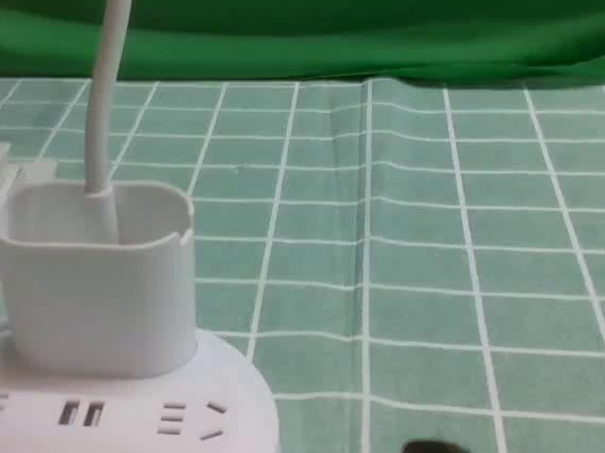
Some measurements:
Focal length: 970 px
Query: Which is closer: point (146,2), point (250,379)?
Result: It's point (250,379).
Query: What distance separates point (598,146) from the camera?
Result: The depth is 58.0 centimeters.
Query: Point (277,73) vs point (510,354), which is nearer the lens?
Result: Point (510,354) is in front.
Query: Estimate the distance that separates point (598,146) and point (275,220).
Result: The distance is about 20.1 centimeters.
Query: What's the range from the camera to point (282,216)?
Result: Roughly 50.7 centimeters.
